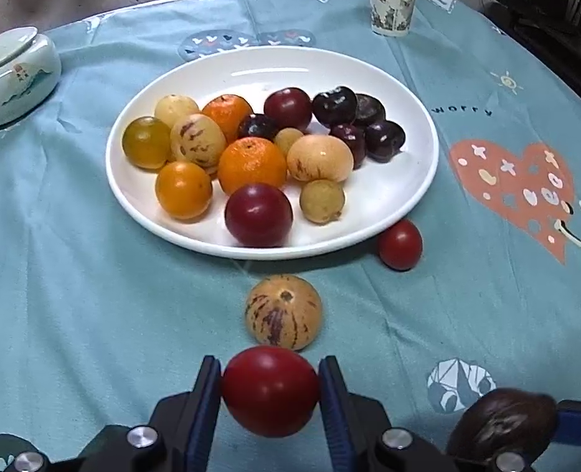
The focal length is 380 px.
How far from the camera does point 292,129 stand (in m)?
0.276

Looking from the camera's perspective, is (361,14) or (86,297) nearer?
(86,297)

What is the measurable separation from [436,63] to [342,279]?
0.340 metres

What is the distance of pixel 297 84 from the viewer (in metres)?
0.351

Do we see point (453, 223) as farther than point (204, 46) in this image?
No

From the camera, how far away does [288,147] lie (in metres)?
0.265

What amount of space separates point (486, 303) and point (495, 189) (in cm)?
11.2

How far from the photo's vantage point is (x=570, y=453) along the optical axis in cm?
16.5

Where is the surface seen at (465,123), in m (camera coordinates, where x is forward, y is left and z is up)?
(0.343, -0.175, 0.114)

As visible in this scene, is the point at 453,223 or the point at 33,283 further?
the point at 453,223

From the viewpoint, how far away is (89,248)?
0.243 m

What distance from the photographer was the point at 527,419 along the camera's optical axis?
103 mm

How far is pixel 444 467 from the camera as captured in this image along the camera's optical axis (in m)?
0.064

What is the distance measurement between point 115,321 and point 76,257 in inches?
2.46

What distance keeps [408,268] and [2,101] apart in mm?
426

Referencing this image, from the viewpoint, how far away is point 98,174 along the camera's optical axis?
281 millimetres

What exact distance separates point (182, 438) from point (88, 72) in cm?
46.0

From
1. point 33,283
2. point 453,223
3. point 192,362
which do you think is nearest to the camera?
point 192,362

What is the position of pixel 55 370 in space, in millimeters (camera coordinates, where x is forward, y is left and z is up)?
(187, 140, -78)

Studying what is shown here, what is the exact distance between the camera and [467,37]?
0.473 m

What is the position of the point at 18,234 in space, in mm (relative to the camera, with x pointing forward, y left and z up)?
(244, 211, 6)

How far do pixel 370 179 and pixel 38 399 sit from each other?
0.268m

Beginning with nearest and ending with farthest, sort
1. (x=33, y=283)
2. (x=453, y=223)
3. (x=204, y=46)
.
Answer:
(x=33, y=283) → (x=453, y=223) → (x=204, y=46)
